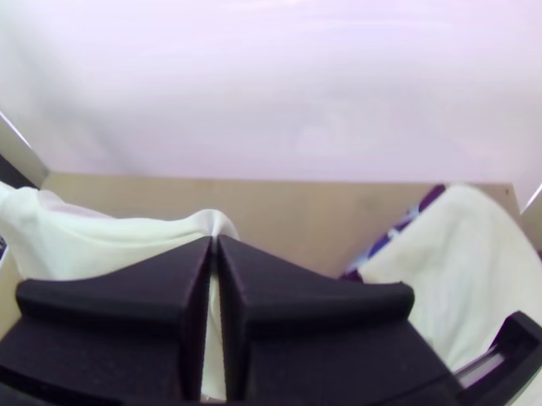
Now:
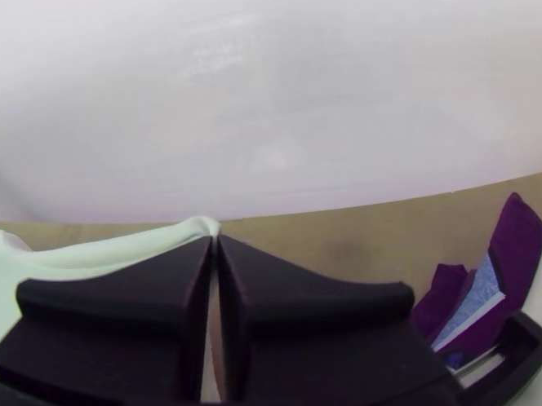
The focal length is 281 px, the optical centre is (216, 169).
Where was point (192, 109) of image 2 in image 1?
[291, 115]
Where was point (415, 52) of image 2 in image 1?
[422, 99]
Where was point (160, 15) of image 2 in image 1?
[283, 64]
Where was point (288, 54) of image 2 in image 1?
[350, 94]
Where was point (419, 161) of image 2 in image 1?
[424, 162]
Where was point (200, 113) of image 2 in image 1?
[295, 118]
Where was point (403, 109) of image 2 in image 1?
[414, 129]
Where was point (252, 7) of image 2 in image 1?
[335, 68]
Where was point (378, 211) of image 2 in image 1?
[387, 185]
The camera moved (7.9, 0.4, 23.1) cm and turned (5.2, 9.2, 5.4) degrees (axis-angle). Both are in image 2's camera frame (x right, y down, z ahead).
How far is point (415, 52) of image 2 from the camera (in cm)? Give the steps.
In image 1: (422, 99)
Lens distortion: too large to triangulate
Depth by eye ≈ 21.8 cm
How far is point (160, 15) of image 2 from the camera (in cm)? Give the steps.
In image 1: (283, 64)
Lens distortion: too large to triangulate
Depth by eye ≈ 23.6 cm
